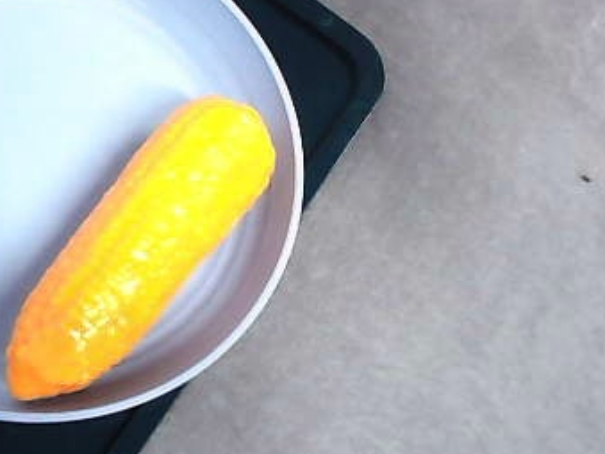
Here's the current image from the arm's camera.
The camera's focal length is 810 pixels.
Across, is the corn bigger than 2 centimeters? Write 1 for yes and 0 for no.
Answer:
1
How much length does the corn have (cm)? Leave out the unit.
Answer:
13.8
